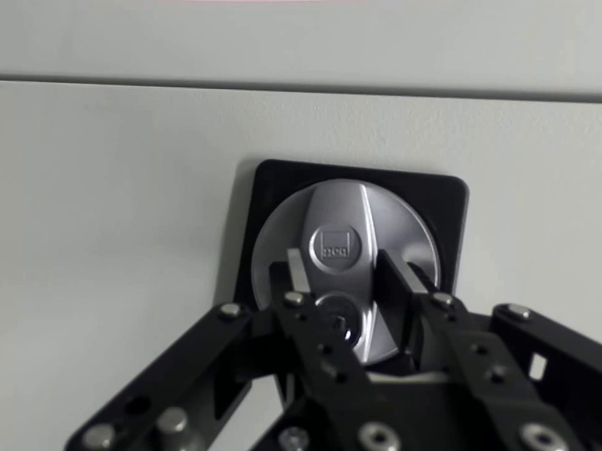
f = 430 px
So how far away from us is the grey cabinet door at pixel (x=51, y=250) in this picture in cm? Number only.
21.6

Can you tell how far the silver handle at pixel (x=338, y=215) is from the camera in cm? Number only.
17.2

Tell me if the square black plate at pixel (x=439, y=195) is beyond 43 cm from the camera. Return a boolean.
false

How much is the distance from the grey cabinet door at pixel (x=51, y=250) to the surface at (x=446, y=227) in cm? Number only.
19.4

